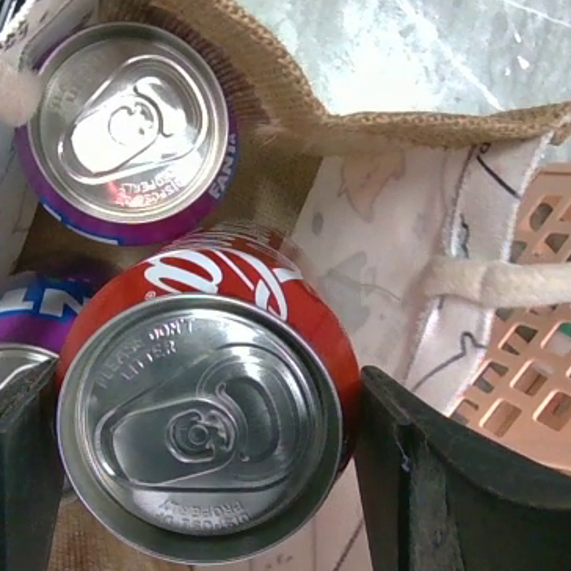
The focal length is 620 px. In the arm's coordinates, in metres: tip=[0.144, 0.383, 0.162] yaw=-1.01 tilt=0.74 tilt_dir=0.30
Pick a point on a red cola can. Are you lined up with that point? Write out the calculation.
Red cola can: pixel (204, 430)
Going straight down, the gripper lands at: (226, 369)
Error right in the image ≈ -0.012 m
Error up in the image ≈ 0.000 m
Image right, in the arm's axes = (cos(yaw), sin(yaw)) = (cos(-1.01), sin(-1.01)) = (0.532, -0.847)
Image up, in the arm's axes = (-sin(yaw), cos(yaw)) = (0.847, 0.532)
Move = error right · image right + error up · image up = -0.012 · (0.532, -0.847) + 0.000 · (0.847, 0.532) = (-0.006, 0.010) m
New position = tip + move = (0.144, 0.383) + (-0.006, 0.010) = (0.138, 0.393) m
Distance to move = √((-0.006)² + 0.010²) = 0.012 m
Lined up (within 0.02 m)? 0.012 < 0.02, so yes
